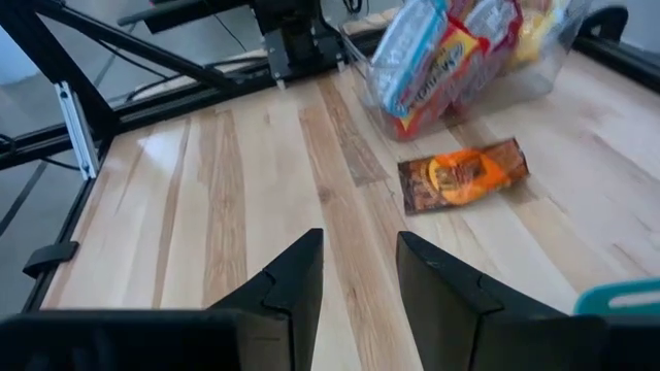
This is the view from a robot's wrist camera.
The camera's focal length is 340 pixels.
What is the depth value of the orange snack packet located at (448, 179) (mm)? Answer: Approx. 354 mm
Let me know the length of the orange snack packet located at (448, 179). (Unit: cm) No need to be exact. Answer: Approx. 12 cm
